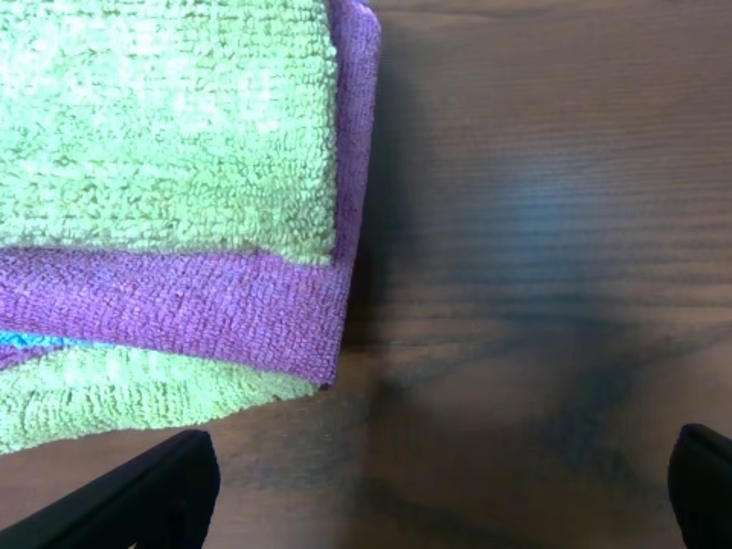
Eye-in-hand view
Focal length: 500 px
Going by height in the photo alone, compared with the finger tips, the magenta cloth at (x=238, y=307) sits higher.
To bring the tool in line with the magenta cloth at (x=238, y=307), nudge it left.
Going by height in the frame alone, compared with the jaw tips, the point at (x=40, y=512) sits lower.
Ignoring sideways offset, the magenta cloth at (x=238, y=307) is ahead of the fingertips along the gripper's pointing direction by 1.7 in.
